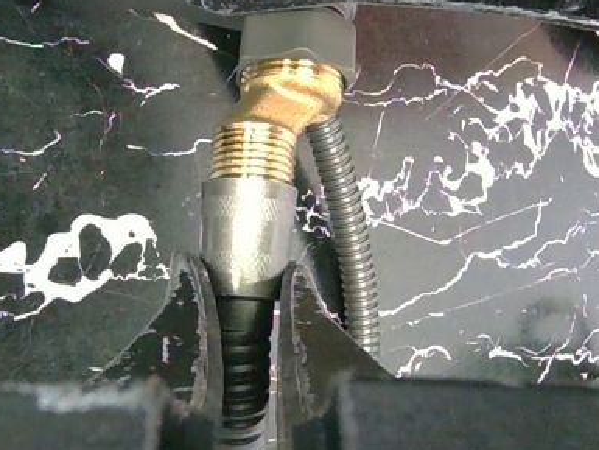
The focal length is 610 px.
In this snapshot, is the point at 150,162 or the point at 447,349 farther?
the point at 447,349

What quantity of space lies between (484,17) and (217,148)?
0.232 metres

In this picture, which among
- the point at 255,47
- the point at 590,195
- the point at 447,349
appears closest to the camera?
the point at 255,47

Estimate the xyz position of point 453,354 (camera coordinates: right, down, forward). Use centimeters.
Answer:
(7.3, 6.1, 29.7)

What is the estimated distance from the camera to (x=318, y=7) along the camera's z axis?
0.137m

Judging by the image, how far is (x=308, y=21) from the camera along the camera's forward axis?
0.136 m

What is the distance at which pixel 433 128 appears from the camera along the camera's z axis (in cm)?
29.0

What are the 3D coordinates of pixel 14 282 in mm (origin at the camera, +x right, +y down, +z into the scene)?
(-84, 17, 175)

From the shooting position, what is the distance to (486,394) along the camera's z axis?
0.117ft

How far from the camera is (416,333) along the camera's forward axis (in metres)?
0.281

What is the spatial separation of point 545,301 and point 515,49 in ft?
0.457

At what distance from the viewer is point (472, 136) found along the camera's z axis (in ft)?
1.012

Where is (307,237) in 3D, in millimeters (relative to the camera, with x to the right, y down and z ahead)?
(3, 5, 243)

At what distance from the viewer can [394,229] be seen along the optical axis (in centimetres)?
27.3

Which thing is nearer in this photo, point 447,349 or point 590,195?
point 447,349

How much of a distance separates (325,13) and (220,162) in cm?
4.2

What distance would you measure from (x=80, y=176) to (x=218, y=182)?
3.00 inches

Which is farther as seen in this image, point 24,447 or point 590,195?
point 590,195

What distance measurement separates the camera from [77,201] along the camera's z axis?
7.34 inches

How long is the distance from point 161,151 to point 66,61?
42 mm

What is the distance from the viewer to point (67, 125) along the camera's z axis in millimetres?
184

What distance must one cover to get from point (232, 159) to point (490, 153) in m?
0.218

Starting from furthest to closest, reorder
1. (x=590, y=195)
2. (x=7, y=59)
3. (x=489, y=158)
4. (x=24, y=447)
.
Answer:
1. (x=590, y=195)
2. (x=489, y=158)
3. (x=7, y=59)
4. (x=24, y=447)
